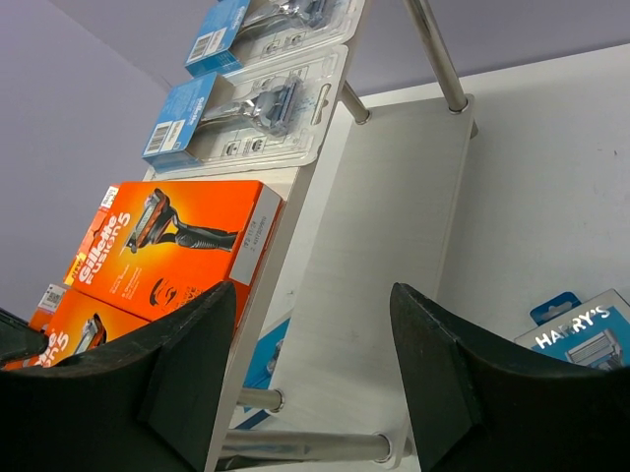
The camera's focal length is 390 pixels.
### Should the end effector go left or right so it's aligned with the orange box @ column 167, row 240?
left

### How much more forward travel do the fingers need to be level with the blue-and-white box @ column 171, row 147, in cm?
18.2 cm

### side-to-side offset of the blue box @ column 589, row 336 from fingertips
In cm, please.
right: 28.3 cm

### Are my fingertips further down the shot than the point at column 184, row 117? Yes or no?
yes

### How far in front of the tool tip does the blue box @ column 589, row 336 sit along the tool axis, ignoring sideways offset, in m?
0.090 m

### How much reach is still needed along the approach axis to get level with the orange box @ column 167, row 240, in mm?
87 mm

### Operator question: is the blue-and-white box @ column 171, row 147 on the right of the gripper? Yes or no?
no

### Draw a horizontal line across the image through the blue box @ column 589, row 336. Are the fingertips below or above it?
above

